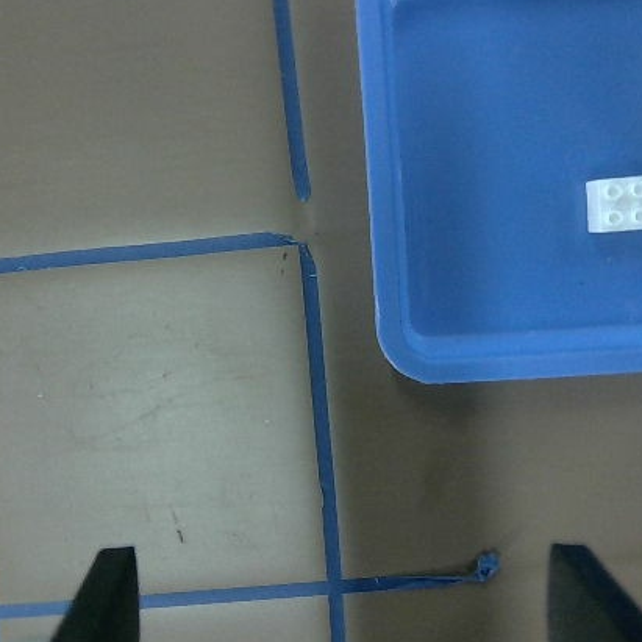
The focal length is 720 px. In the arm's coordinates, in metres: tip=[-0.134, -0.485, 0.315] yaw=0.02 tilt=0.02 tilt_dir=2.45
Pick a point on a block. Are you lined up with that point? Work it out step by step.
Block: pixel (619, 202)
Where the gripper would land: (319, 341)
Gap right in the image: about 0.186 m
Gap up in the image: about 0.088 m
Image right, in the arm's axes = (cos(yaw), sin(yaw)) = (cos(0.02), sin(0.02)) = (1.000, 0.020)
Image up, in the arm's axes = (-sin(yaw), cos(yaw)) = (-0.020, 1.000)
Move = gap right * image right + gap up * image up = 0.186 * (1.000, 0.020) + 0.088 * (-0.020, 1.000) = (0.184, 0.092) m
New position = tip + move = (-0.134, -0.485) + (0.184, 0.092) = (0.050, -0.393) m
Distance to move = sqrt(0.184^2 + 0.092^2) = 0.206 m
Lined up (within 0.02 m)? 0.206 >= 0.02, so no
